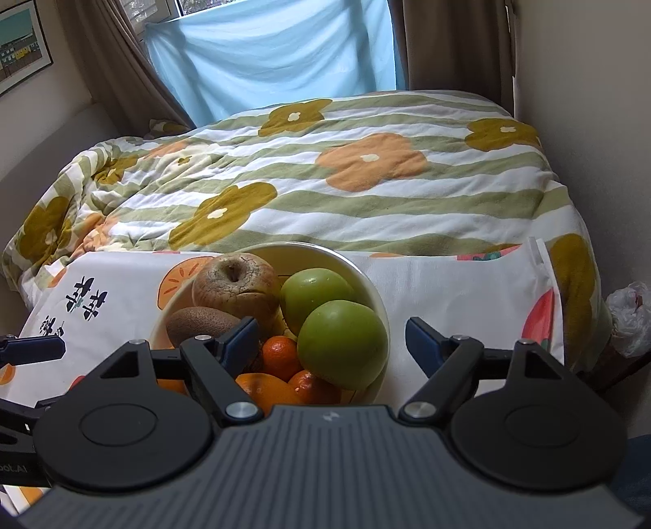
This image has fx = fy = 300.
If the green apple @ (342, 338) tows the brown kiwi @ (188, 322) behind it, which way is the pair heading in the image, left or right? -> right
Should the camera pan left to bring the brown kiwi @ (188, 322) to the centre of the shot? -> yes
